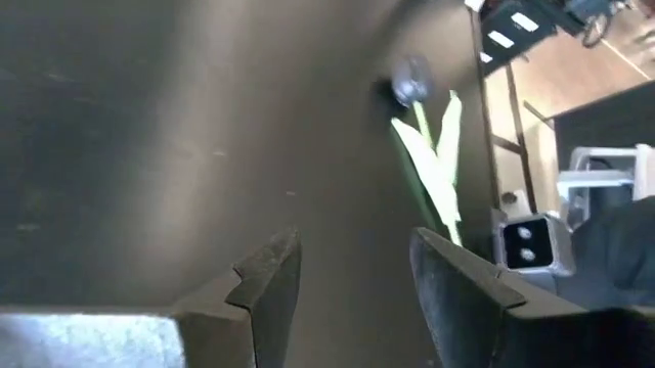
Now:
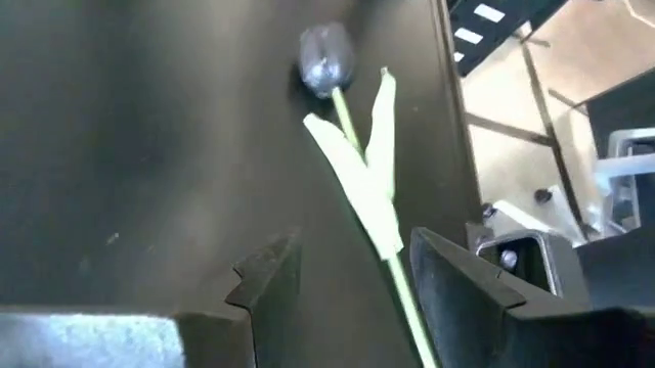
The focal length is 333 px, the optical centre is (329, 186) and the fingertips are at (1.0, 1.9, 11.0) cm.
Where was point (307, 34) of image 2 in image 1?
[402, 60]
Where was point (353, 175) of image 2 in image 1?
[427, 164]
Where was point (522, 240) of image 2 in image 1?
[532, 222]
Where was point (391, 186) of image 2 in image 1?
[454, 174]
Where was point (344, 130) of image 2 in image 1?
[421, 130]
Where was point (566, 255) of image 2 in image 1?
[566, 240]
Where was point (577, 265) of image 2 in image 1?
[571, 252]
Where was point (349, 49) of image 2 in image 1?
[430, 75]
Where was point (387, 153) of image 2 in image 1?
[452, 151]
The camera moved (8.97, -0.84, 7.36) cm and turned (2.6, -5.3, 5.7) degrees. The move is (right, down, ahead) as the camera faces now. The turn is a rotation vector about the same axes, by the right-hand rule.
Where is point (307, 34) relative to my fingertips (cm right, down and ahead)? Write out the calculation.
In image 1: (402, 60)
Lens distortion: small
Without the rotation = (402, 60) rotated by (-2.6, 5.3, -5.7) degrees = (421, 66)
Disparity in x = 421 - 307 = 114 px
Pixels from centre = 421 - 329 = 92 px
Depth = (focal length · move right - pixels from centre · move ahead) / disparity = (333 · 8.97 - 92 · 7.36) / 114 = (2987.01 - 677.12) / 114 = 2309.89 / 114 = 20.3 cm
Right of the camera = (x - centre x) · depth / focal length = (307 - 329) · 20.3 / 333 = -1.3 cm
Down from the camera = (y - centre y) · depth / focal length = (34 - 186) · 20.3 / 333 = -9.3 cm
Offset = (right, down, depth) - fingertips = (-1.3, -9.3, 20.3) - (1.0, 1.9, 11.0) = (-2.3, -11.2, 9.3) cm
Between the fingers? no
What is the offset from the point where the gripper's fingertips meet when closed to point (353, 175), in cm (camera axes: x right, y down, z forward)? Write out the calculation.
In image 1: (427, 164)
Lens distortion: small
Without the rotation = (427, 164) rotated by (-2.6, 5.3, -5.7) degrees = (459, 167)
Disparity in x = 459 - 353 = 106 px
Pixels from centre = 459 - 329 = 130 px
Depth = (focal length · move right - pixels from centre · move ahead) / disparity = (333 · 8.97 - 130 · 7.36) / 106 = (2987.01 - 956.8) / 106 = 2030.21 / 106 = 19.2 cm
Right of the camera = (x - centre x) · depth / focal length = (353 - 329) · 19.2 / 333 = 1.4 cm
Down from the camera = (y - centre y) · depth / focal length = (175 - 186) · 19.2 / 333 = -0.6 cm
Offset = (right, down, depth) - fingertips = (1.4, -0.6, 19.2) - (1.0, 1.9, 11.0) = (0.4, -2.5, 8.2) cm
Between the fingers? no
